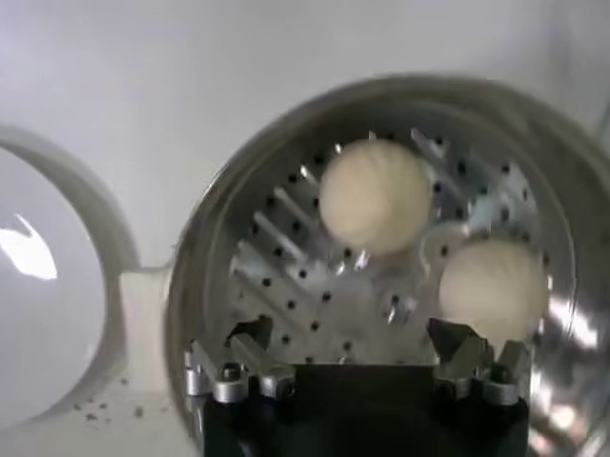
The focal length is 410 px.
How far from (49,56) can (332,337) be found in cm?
38.9

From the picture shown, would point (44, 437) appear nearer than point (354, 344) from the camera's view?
No

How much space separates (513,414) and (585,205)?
0.618 ft

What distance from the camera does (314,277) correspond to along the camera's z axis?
1.010ft

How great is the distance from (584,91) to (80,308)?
591 mm

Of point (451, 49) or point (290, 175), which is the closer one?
point (290, 175)

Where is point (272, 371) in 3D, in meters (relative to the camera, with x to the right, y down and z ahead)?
(-0.012, 0.053, 0.152)

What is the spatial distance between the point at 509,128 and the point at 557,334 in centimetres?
16.5

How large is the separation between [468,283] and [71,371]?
0.424 metres

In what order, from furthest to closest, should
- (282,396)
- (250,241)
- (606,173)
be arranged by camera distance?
1. (250,241)
2. (606,173)
3. (282,396)

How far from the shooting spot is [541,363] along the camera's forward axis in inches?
12.05

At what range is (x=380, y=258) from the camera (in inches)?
11.95

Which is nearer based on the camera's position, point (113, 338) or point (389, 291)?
point (389, 291)

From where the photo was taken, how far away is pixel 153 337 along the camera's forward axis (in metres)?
0.254

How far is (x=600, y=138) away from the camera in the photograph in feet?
1.388

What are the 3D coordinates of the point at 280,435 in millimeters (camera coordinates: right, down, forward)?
(-8, 65, 129)

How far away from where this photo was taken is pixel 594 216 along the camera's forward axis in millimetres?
259

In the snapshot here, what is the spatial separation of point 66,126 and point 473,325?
0.428 metres

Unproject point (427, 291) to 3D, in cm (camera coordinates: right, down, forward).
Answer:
(9.5, 4.8, 30.6)

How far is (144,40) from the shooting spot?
415mm

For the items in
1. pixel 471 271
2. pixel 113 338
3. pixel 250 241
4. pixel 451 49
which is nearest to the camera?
pixel 471 271

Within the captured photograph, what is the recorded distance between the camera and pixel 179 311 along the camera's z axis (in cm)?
25.4

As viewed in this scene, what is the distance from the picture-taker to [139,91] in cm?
42.3
